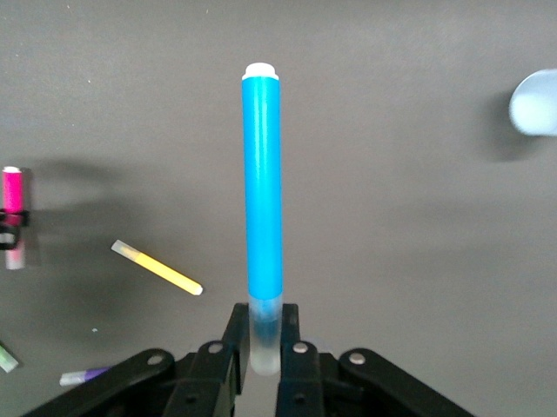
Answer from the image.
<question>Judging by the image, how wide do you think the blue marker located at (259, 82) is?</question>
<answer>0.014 m</answer>
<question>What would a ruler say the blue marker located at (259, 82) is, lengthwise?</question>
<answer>0.128 m</answer>
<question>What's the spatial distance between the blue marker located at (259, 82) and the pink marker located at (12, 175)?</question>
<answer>0.445 m</answer>
